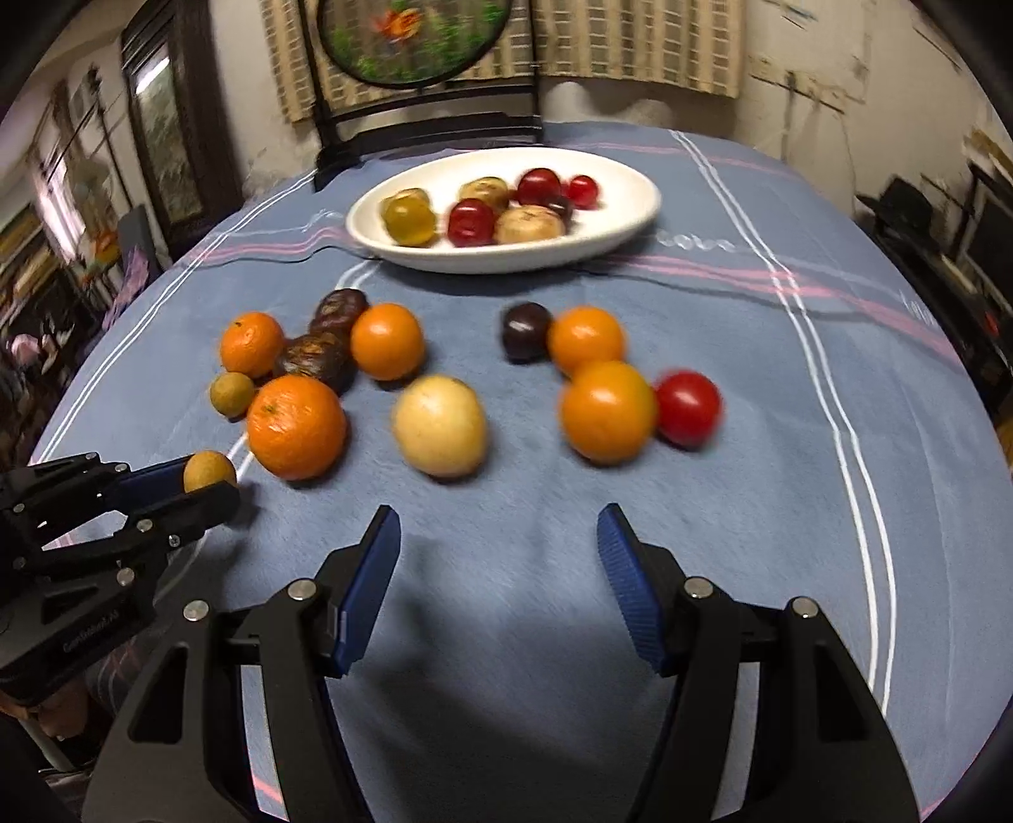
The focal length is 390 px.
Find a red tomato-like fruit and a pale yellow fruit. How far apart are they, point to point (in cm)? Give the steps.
Red tomato-like fruit: at (691, 404), depth ≈ 13.9 cm
Pale yellow fruit: at (437, 418), depth ≈ 13.7 cm
Difference in the image plane ≈ 9.7 cm
Depth difference = 13.9 - 13.7 = 0.2 cm
Total distance = sqrt(difference in the image plane^2 + depth difference^2) = sqrt(9.7^2 + 0.2^2) = 9.7 cm
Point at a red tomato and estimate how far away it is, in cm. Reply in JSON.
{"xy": [539, 184], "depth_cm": 26.4}
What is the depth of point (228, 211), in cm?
114.0
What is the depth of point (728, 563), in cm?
11.9
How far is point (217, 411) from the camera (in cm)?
18.2
